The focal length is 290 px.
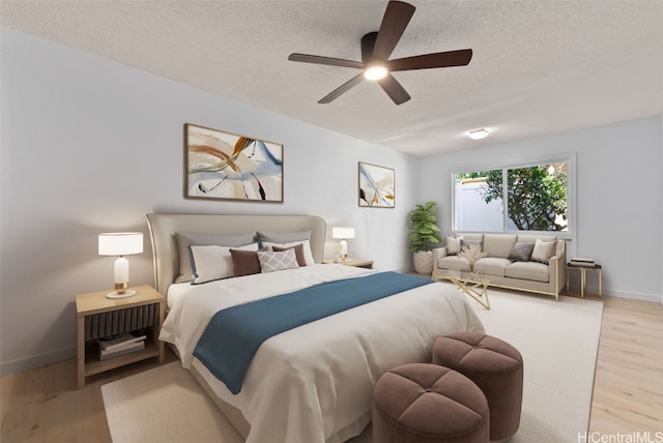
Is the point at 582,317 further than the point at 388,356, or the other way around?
the point at 582,317

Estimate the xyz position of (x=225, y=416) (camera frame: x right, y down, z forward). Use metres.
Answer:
(-0.67, 1.23, 1.82)

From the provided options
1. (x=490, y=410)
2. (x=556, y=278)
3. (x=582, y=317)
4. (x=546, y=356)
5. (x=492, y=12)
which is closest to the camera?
(x=490, y=410)

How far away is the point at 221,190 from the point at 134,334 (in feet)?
5.57

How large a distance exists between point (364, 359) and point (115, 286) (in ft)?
7.21

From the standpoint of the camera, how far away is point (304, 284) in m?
2.54

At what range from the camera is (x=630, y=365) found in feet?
7.84

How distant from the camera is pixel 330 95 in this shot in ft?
8.90

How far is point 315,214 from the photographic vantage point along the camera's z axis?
457 cm

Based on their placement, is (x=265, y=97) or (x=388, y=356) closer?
(x=388, y=356)

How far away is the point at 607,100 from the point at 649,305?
2833 millimetres

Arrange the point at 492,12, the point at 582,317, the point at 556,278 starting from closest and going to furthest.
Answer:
the point at 492,12, the point at 582,317, the point at 556,278

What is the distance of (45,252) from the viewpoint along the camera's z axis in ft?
7.94

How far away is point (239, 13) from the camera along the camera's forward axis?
82.6 inches

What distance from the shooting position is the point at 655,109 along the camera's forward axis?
385cm

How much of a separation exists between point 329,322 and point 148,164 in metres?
2.53

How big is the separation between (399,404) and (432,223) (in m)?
5.34

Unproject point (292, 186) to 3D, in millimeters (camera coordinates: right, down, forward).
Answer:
(-568, -508, 4223)

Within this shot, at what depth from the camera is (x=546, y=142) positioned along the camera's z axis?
198 inches

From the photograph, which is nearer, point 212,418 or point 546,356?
point 212,418

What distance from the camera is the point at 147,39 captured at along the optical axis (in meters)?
2.41

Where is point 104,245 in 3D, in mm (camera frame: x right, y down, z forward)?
(-1815, 194, 2305)

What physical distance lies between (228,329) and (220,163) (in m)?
2.31
